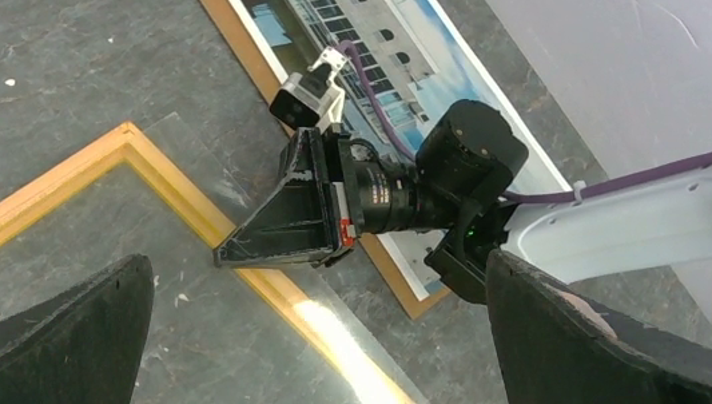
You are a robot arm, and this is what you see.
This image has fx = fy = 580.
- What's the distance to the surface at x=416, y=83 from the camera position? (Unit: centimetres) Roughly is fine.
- About 68 cm.
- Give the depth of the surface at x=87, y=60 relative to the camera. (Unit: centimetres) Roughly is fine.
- Close to 49 cm.
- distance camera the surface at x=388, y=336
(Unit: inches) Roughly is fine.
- 20 in, roughly.
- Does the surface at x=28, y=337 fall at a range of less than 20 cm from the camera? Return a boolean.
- true
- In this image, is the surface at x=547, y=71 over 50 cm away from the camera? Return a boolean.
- true
